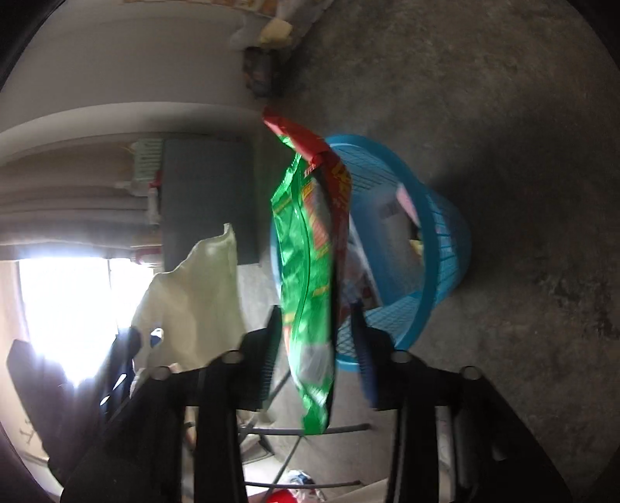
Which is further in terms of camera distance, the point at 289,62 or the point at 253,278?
the point at 253,278

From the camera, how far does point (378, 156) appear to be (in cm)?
18.4

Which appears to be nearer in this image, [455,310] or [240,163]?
[455,310]

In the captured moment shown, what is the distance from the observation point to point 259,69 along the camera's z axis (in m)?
0.62

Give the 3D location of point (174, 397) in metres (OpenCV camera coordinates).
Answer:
(-0.050, 0.050, 0.061)

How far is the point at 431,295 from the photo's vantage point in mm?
166

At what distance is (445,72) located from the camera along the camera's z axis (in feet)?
0.91

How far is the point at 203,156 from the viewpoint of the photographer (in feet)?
2.81

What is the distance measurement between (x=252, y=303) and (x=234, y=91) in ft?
3.22

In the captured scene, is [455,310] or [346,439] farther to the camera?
[346,439]

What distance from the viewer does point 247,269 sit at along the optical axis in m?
1.11

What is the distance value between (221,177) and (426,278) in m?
0.94

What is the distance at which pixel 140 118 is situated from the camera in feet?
2.25

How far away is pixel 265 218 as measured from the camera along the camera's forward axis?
0.90m

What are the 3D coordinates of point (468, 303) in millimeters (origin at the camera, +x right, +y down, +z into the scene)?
(236, 77, 311)

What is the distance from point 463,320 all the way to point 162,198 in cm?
99.0

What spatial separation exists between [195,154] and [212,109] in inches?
8.19

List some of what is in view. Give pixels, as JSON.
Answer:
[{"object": "bright window", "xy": [74, 302]}, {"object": "snack bag", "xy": [306, 270]}, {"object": "cloth", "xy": [198, 294]}, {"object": "basket", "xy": [438, 247]}]
